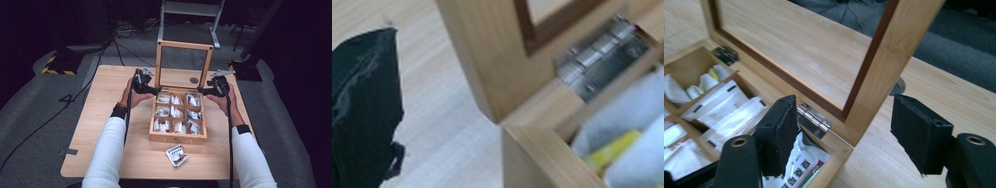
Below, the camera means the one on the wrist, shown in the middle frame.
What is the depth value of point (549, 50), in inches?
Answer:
5.5 in
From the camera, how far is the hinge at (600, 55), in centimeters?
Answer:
15.3 cm
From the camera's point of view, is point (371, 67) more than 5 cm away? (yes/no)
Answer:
yes
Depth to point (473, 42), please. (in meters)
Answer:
0.120 m
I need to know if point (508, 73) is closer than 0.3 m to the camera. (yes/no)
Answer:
yes
